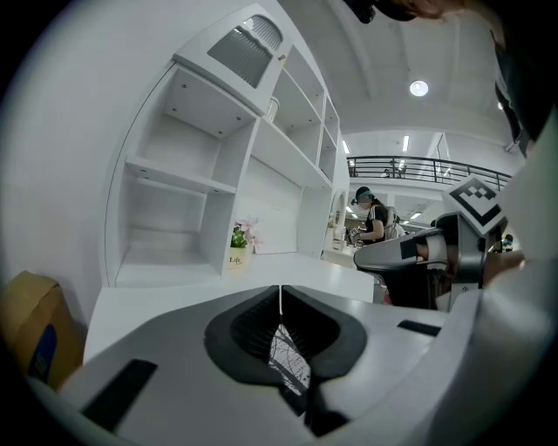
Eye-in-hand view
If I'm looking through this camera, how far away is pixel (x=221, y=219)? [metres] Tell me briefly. Its depth is about 0.359 m.
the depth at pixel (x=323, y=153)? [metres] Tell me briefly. Roughly 0.911 m from the viewpoint.
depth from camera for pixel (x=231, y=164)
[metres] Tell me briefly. The camera is 0.373 m from pixel (x=231, y=164).
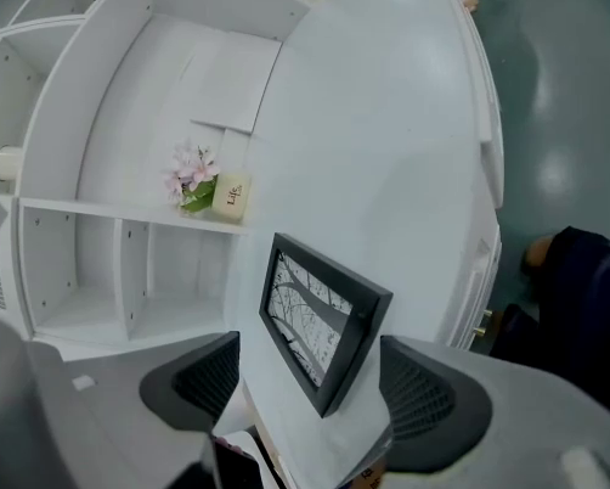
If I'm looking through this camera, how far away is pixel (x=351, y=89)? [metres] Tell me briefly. Its depth is about 0.144 m.
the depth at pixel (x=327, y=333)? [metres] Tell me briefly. Roughly 0.124 m from the viewpoint.
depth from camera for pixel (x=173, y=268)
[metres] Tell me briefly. The camera is 0.502 m from pixel (x=173, y=268).
